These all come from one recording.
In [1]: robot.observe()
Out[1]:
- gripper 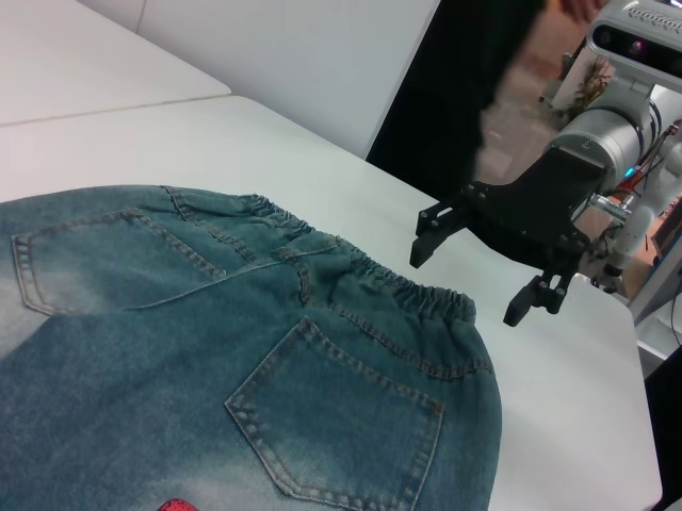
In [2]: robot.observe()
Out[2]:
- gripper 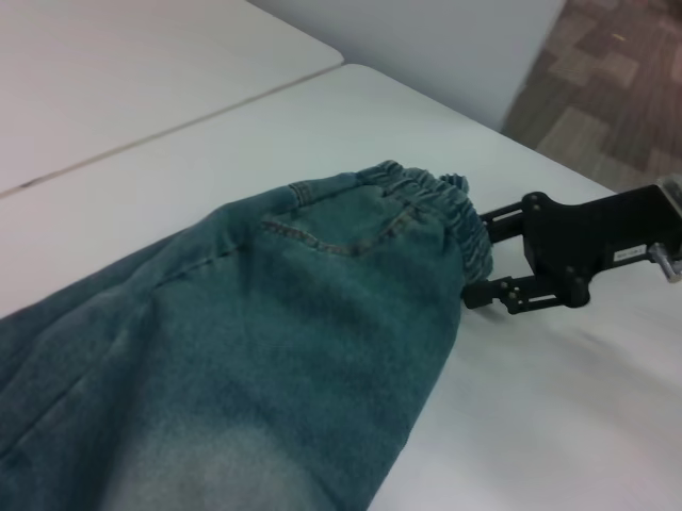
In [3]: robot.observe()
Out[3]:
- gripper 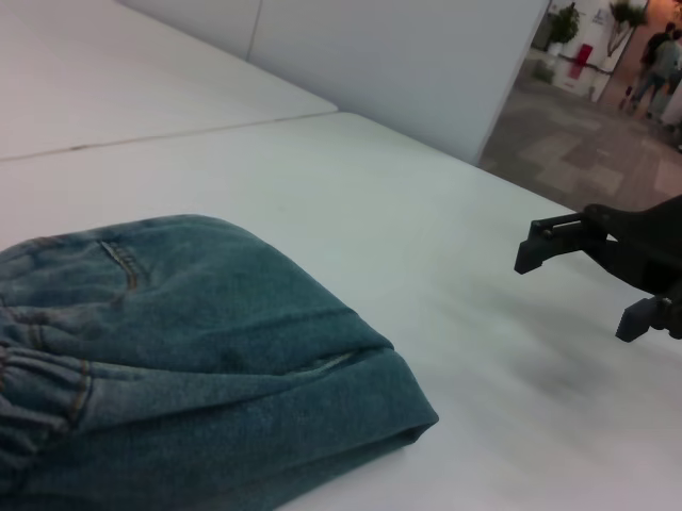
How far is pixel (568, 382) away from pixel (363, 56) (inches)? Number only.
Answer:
24.6
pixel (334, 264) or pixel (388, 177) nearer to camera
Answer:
pixel (334, 264)
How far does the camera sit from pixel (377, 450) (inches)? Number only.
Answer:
12.4
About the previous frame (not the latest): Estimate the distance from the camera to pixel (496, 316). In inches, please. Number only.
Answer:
18.6
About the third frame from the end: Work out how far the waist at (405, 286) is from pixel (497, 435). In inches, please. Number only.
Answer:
6.3
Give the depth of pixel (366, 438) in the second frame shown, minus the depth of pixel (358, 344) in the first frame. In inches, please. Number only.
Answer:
-4.7
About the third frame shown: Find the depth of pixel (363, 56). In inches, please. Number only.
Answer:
36.4
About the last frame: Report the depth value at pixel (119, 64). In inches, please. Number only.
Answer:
30.6
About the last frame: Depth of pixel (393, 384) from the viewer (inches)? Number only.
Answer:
12.9
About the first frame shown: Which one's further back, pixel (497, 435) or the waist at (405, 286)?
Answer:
waist at (405, 286)
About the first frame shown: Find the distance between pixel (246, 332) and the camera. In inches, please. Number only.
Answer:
16.6
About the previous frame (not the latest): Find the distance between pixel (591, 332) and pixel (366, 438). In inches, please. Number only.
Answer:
9.3
